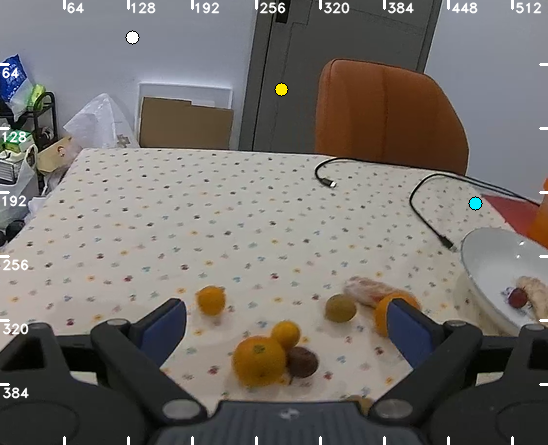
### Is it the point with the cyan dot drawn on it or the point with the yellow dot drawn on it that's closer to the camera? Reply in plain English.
The point with the cyan dot drawn on it is nearer the lens.

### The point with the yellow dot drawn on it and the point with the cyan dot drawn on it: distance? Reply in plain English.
1.301 m or so.

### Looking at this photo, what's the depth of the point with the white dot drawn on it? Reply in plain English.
Around 1.446 m.

